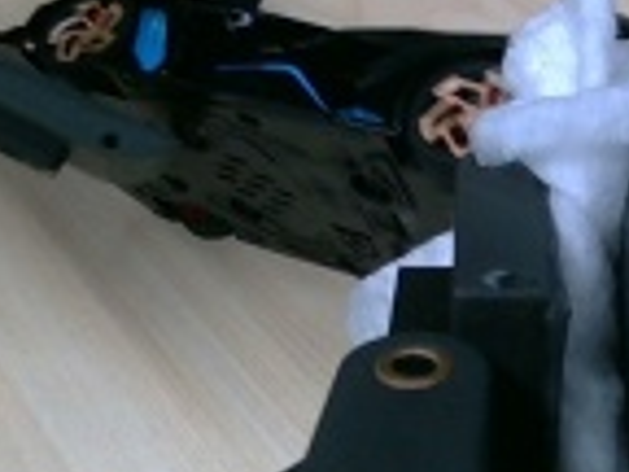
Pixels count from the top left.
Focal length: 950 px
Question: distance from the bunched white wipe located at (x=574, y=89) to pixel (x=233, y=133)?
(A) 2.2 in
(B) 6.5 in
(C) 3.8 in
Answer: C

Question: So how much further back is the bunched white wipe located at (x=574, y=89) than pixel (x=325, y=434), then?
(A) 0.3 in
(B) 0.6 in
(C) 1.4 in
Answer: C

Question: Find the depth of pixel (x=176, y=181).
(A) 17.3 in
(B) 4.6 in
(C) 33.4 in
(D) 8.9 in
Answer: D

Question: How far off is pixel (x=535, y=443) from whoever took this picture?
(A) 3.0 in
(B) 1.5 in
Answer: A

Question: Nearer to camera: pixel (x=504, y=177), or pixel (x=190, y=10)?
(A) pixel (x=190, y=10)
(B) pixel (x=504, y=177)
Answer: B

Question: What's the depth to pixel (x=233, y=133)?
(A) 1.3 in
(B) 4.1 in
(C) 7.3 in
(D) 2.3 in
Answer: C

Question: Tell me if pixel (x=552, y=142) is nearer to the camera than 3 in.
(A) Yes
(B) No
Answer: B

